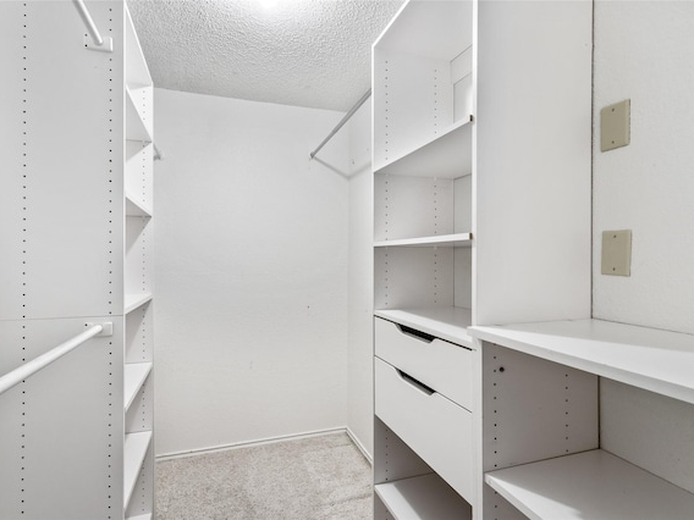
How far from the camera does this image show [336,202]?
8.90 feet

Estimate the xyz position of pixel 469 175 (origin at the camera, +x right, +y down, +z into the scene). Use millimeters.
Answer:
(493, -342, 1487)

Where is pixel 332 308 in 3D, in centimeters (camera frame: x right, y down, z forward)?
(-11, 36, 271)

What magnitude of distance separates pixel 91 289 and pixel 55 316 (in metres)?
0.12

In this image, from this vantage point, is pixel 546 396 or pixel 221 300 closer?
pixel 546 396

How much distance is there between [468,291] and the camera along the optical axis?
4.96ft

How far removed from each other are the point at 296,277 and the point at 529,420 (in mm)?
1899

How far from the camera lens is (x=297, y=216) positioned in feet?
8.61

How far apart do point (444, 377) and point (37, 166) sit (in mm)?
1338

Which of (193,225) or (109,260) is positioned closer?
(109,260)

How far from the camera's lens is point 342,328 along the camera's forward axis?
8.96 ft

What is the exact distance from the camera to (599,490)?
32.6 inches

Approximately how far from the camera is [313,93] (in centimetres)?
241

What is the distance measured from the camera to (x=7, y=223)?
102 cm

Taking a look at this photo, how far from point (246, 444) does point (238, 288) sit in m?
1.06

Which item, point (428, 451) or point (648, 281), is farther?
point (428, 451)

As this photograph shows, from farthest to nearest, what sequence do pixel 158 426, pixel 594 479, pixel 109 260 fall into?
pixel 158 426
pixel 109 260
pixel 594 479

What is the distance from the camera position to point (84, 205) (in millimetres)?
1095

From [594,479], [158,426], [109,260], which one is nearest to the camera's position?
[594,479]

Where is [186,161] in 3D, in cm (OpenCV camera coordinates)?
(-107, -65, 239)

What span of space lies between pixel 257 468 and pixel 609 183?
7.56 ft

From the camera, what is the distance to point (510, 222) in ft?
3.15

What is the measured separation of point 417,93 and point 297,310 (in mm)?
1669
